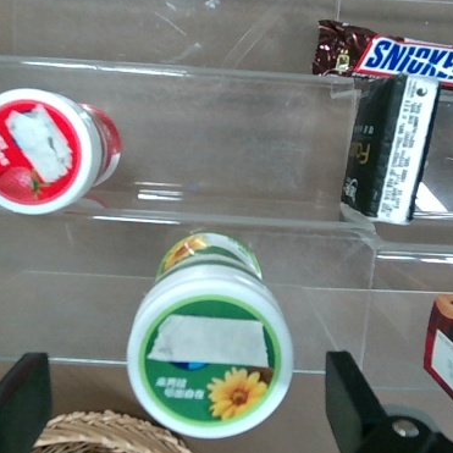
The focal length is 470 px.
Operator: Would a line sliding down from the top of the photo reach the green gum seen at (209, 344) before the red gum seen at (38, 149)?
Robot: No.
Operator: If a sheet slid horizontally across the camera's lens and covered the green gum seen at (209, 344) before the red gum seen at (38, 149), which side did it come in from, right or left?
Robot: Right.
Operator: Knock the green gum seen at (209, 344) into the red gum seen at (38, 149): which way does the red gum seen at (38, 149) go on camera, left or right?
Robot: Left.
